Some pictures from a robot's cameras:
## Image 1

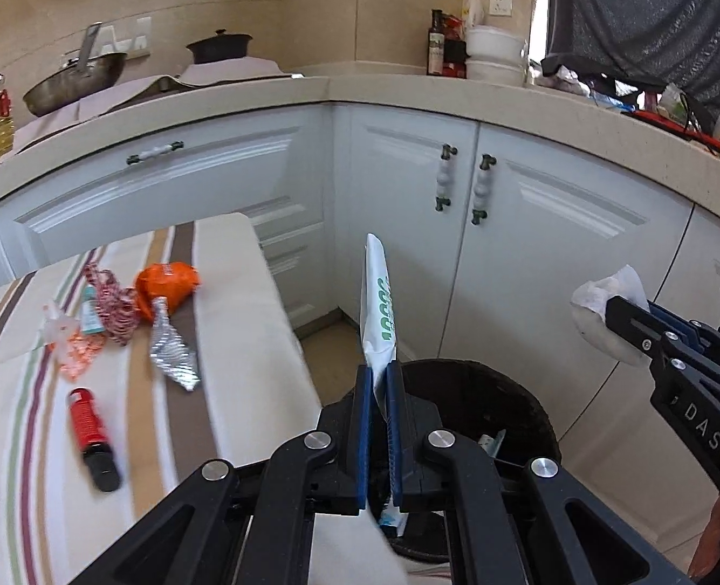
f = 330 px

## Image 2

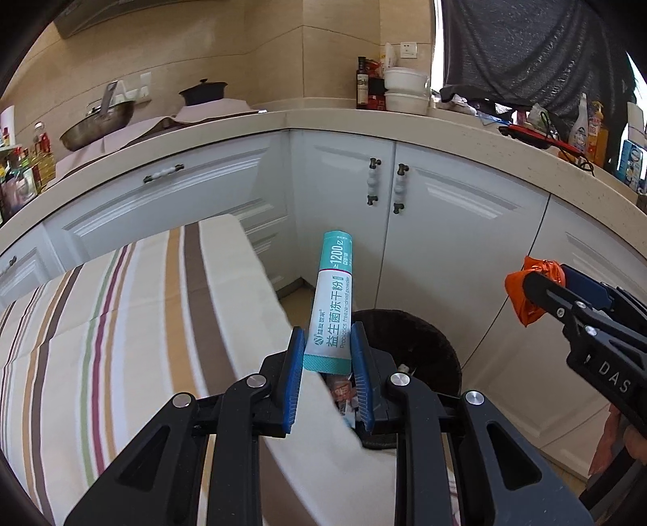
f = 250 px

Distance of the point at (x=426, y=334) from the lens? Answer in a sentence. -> It's about 44.1 centimeters away.
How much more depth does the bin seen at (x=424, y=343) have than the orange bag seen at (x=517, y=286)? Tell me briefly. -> Around 31.6 centimeters, I think.
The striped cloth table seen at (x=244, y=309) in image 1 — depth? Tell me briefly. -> Around 25.4 centimeters.
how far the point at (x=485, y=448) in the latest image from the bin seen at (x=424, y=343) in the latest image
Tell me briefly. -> Roughly 44.1 centimeters in a straight line.
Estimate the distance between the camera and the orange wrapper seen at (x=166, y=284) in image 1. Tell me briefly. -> Approximately 23.0 centimeters.
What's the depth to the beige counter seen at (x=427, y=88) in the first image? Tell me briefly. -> Approximately 45.7 centimeters.
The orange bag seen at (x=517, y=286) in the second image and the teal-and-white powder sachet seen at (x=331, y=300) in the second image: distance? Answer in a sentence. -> I'd say 12.5 centimeters.
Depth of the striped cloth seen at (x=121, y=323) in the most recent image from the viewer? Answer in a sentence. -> The depth is 21.8 centimeters.
